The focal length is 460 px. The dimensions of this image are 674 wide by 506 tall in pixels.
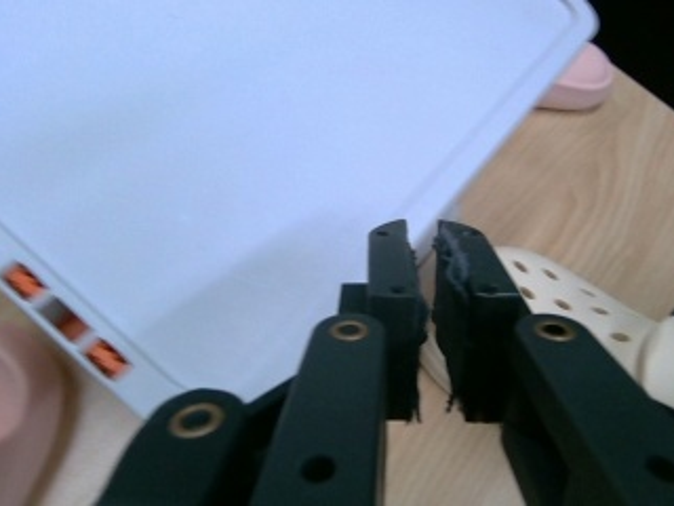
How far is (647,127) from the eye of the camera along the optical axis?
0.438 meters

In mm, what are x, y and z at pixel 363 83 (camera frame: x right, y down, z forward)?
(9, -59, 158)

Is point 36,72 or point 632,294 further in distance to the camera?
point 632,294

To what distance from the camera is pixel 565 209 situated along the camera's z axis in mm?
371

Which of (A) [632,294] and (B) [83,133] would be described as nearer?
(B) [83,133]

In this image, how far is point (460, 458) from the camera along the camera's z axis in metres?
0.269

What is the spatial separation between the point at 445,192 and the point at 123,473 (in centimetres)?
11.4

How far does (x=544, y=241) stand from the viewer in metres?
0.352

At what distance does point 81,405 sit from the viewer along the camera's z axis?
0.834 feet

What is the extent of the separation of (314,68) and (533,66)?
3.52 inches

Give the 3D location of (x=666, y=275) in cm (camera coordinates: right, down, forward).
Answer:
(27.5, 1.9, 35.7)

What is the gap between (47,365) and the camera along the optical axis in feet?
0.778

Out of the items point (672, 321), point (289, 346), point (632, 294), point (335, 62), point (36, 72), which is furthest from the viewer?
point (632, 294)

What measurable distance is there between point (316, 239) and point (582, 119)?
40.8 cm

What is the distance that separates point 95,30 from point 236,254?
88mm

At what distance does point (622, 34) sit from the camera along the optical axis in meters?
0.596

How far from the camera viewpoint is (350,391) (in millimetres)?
59

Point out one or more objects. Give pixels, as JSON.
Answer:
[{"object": "clog", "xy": [573, 317]}]
